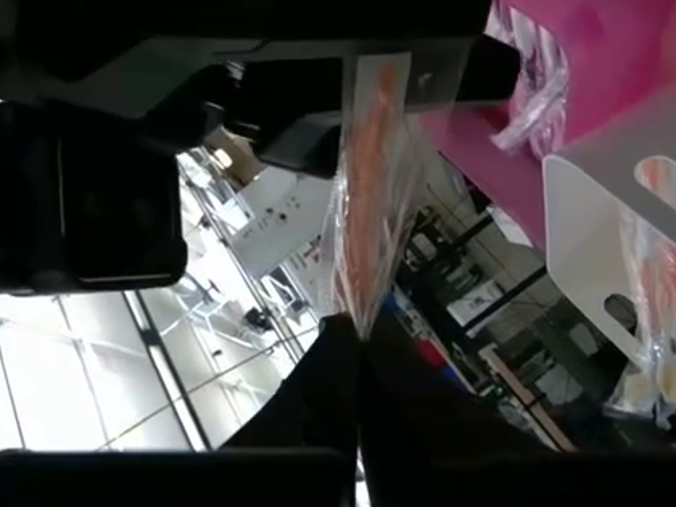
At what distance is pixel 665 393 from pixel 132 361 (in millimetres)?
3386

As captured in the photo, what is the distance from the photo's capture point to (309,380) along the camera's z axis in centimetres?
7.7

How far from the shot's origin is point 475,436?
6.3 cm

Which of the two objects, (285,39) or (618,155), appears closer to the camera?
(285,39)

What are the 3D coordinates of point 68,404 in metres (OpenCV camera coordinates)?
(-1.491, 0.837, 2.784)

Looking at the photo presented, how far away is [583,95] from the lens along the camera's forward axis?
0.26 m

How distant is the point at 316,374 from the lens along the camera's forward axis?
0.08 m

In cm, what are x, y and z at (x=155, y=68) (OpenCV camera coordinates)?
(-3.7, -3.7, 10.2)

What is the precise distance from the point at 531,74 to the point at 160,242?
32.7cm

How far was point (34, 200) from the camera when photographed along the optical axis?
132 millimetres

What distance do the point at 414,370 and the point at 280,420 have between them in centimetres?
2.5

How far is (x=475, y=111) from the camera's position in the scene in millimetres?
515

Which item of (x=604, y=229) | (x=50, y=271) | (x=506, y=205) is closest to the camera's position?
(x=50, y=271)

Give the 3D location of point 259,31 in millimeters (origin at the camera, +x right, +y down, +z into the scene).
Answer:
(-14, -40, 92)

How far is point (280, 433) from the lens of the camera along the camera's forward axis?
6.2cm

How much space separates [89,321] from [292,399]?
3464 millimetres

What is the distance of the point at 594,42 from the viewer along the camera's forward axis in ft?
0.79

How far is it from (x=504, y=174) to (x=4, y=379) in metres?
2.88

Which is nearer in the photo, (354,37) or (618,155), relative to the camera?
(354,37)

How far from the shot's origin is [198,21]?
92 millimetres

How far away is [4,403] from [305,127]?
116.94 inches

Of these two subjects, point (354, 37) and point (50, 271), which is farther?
point (50, 271)

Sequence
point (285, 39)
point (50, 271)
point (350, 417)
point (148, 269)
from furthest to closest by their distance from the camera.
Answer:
1. point (148, 269)
2. point (50, 271)
3. point (285, 39)
4. point (350, 417)
